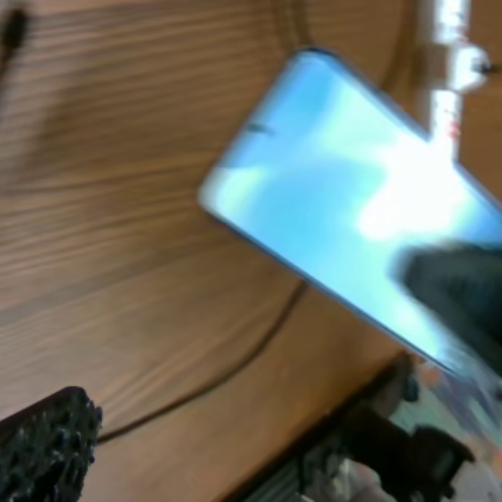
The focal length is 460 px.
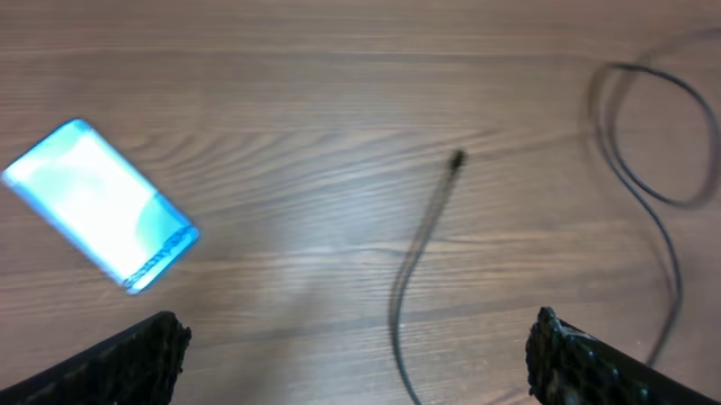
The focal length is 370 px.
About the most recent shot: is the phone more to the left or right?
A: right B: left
B
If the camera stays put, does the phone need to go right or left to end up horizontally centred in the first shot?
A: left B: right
A
